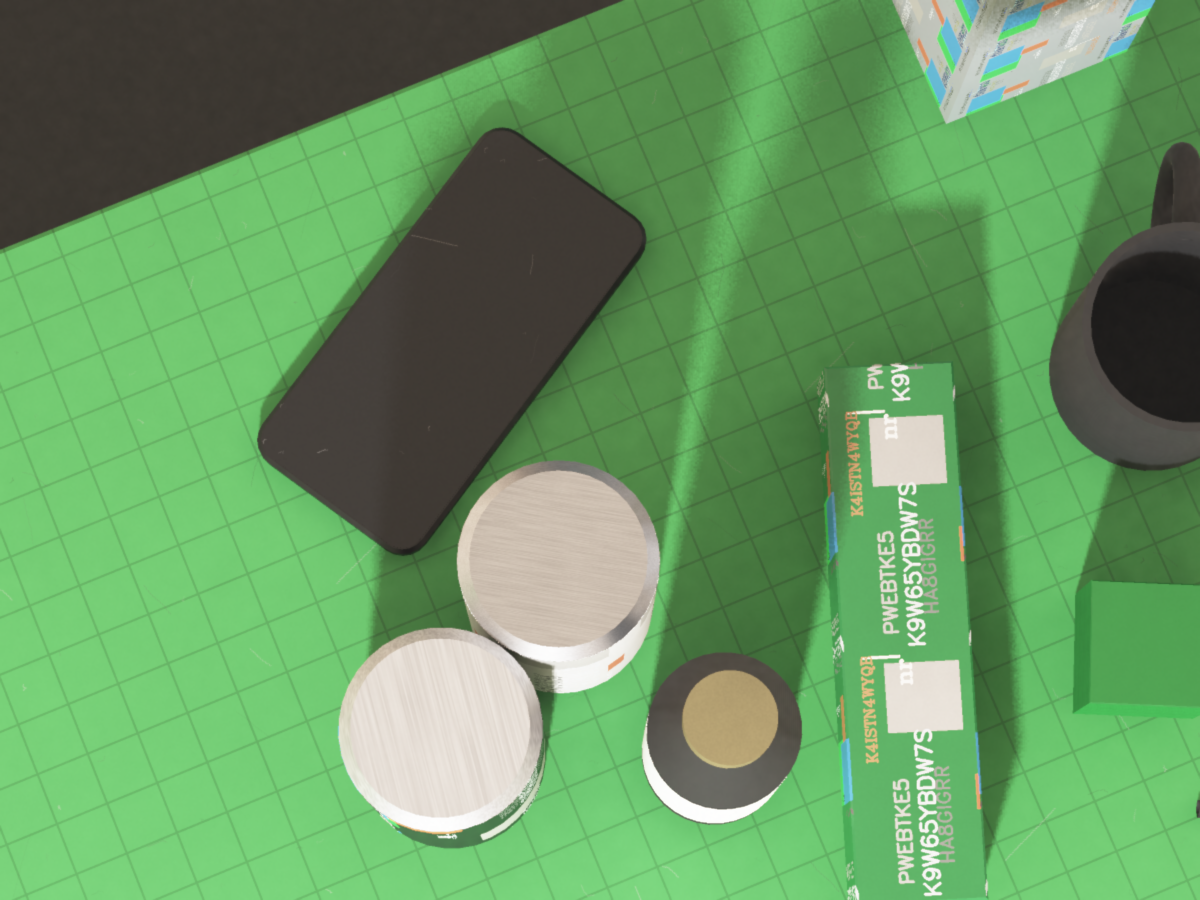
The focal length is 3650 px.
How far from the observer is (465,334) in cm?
131.2

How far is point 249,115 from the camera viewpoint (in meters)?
2.290

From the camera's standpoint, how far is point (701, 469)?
4.307 ft

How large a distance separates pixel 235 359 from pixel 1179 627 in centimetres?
35.0

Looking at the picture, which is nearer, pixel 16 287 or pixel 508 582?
pixel 508 582

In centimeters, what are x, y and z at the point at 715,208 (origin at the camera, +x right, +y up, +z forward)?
(4.2, 8.8, 132.8)

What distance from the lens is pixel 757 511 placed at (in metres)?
1.311

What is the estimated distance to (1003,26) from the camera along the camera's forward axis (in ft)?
3.981

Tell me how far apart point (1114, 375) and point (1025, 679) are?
0.115 m

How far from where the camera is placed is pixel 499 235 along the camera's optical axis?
1317 millimetres

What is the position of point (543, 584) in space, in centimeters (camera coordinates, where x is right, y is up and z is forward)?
(-1.8, -4.4, 118.3)

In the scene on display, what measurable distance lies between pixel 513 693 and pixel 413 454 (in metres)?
0.154

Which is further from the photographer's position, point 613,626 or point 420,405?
point 420,405

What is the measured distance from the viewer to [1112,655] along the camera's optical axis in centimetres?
126.0

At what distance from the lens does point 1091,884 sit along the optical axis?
4.234ft

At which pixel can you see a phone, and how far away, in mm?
[451, 341], 1311 mm

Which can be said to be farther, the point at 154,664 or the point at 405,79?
the point at 405,79

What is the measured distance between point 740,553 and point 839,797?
0.308 ft
